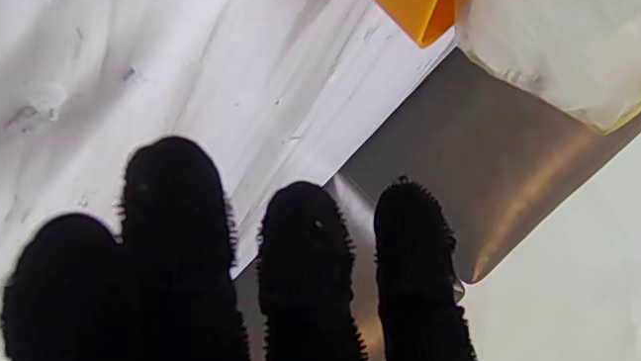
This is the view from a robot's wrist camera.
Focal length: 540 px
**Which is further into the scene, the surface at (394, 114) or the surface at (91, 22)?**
the surface at (394, 114)

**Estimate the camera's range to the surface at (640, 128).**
0.520 m

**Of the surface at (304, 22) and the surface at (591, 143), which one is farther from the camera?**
the surface at (591, 143)

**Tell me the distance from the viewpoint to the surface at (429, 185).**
0.553 m

